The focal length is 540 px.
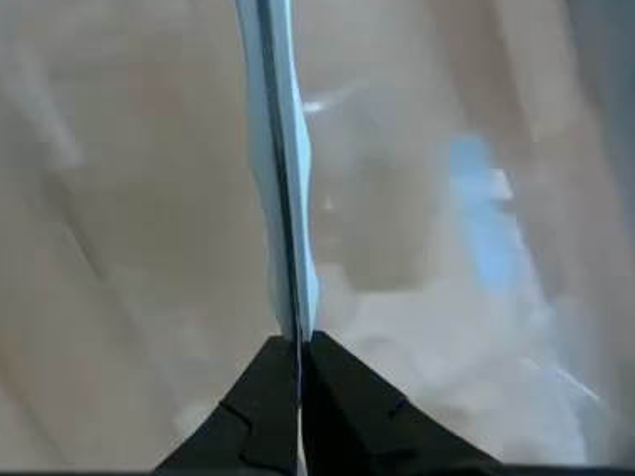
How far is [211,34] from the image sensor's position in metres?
0.126

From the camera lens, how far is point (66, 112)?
11.2cm

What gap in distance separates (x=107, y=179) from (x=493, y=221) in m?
0.116

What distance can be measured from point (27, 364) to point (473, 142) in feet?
0.446

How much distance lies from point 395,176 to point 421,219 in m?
0.016

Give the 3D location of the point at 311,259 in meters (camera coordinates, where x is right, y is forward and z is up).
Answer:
(-0.002, 0.146, -0.006)

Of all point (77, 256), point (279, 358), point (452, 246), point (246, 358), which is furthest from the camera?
point (452, 246)

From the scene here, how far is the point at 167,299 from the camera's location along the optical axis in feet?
0.421

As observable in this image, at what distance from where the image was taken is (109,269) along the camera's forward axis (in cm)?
12.1

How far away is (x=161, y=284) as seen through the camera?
0.417 ft

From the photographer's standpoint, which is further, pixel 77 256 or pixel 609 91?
pixel 609 91

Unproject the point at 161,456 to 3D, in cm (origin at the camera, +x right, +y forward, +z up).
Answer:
(-4.0, 13.3, -5.6)

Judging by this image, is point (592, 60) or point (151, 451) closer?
point (151, 451)

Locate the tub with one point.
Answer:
[276,206]

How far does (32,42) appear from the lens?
0.354ft

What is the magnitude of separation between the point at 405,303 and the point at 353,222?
0.030 meters

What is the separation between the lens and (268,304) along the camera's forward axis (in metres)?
0.142

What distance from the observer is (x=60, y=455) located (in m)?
0.120
